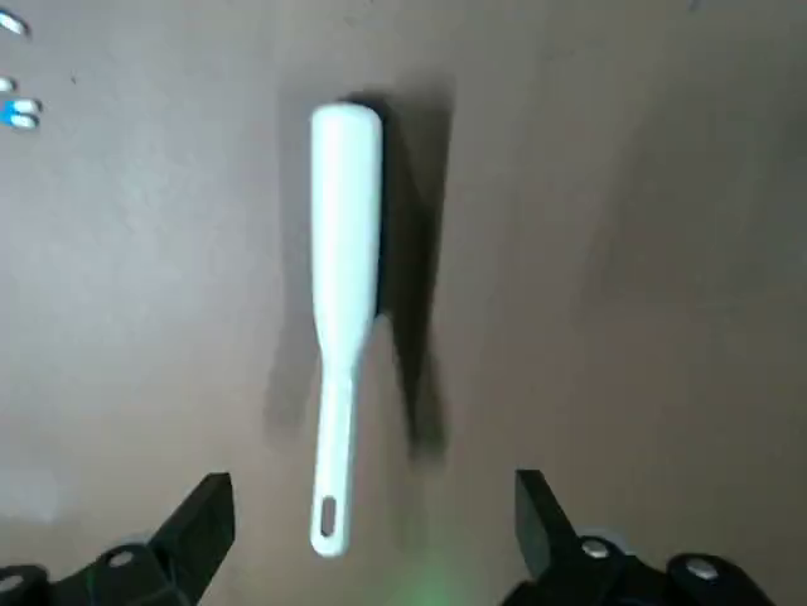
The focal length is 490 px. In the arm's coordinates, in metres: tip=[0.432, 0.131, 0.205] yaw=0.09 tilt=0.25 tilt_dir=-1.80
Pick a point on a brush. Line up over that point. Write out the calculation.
Brush: pixel (341, 304)
Spot straight below the gripper: (415, 285)
Offset right in the picture: about -0.042 m
Offset up in the picture: about 0.005 m, after correcting for the viewing angle (in raw pixels, the point is below the landing spot)
Picture right, in the arm's axes = (cos(yaw), sin(yaw)) = (cos(0.09), sin(0.09)) = (0.996, 0.090)
Picture up, in the arm's axes = (-sin(yaw), cos(yaw)) = (-0.090, 0.996)
Move = offset right * picture right + offset up * picture up = -0.042 * (0.996, 0.090) + 0.005 * (-0.090, 0.996) = (-0.042, 0.001) m
Goal = tip + move = (0.432, 0.131) + (-0.042, 0.001) = (0.390, 0.132) m
Length of the move = sqrt((-0.042)^2 + 0.001^2) = 0.042 m
Lined up before moving (within 0.02 m)? 0.042 >= 0.02, so no
